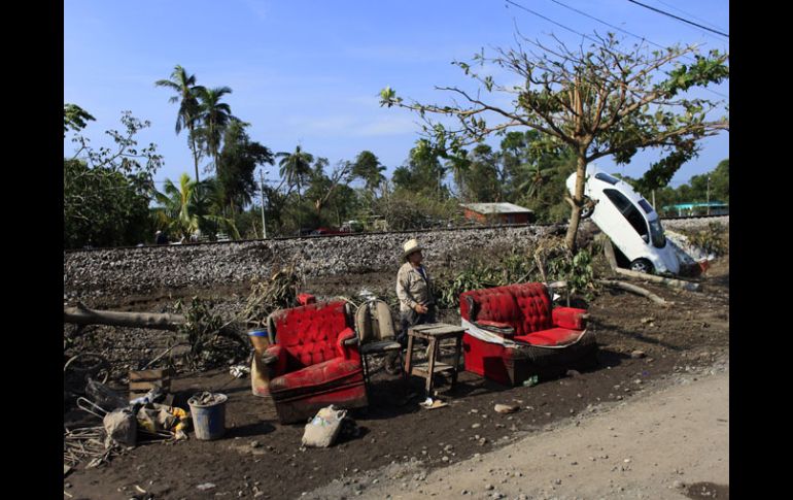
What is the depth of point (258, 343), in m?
7.562
